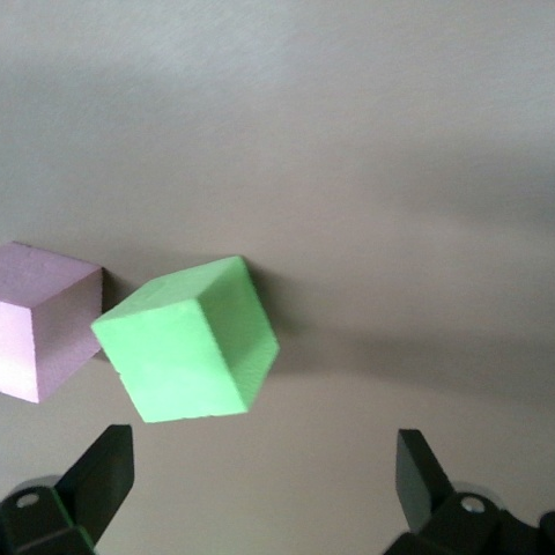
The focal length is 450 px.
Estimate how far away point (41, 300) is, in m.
0.22
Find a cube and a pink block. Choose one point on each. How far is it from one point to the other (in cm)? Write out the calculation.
Cube: at (191, 347), depth: about 20.1 cm
Pink block: at (10, 311), depth: about 21.7 cm
Offset across the image: about 9.3 cm
Depth offset = 21.7 - 20.1 = 1.6 cm
Distance = sqrt(offset across the image^2 + depth offset^2) = sqrt(9.3^2 + 1.6^2) = 9.4 cm
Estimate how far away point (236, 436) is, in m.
0.30
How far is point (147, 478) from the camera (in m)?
0.33
